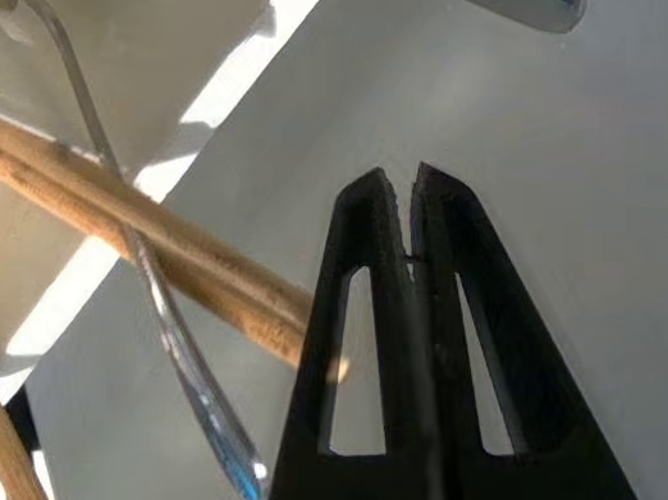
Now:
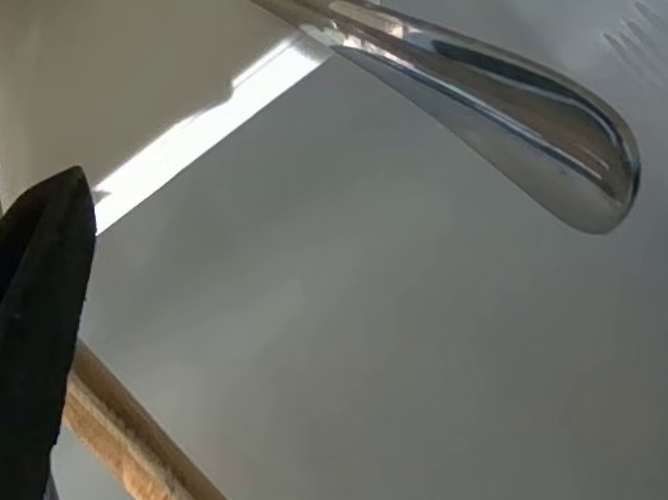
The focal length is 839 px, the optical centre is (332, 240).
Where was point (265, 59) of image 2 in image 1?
out of view
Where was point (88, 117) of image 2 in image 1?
[166, 65]
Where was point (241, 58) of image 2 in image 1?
out of view
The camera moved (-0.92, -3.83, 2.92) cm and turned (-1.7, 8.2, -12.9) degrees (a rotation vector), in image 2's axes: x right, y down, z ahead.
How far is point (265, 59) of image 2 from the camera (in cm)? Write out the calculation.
Match in image 1: out of view, so can't triangulate
Depth ≈ 17.3 cm
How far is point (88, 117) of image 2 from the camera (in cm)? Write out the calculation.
Match in image 1: (166, 65)
Lens distortion: small
Without the rotation = (166, 65) rotated by (1.7, -8.2, 12.9) degrees = (85, -16)
Disparity in y = -16 - 117 = -133 px
Pixels from centre = -16 - 240 = -256 px
Depth = (focal length * move down - pixels from centre * move ahead) / disparity = (839 * (-3.83) - (-256) * 2.92) / (-133) = (-3213.37 - (-747.52)) / (-133) = -2465.85 / (-133) = 18.5 cm
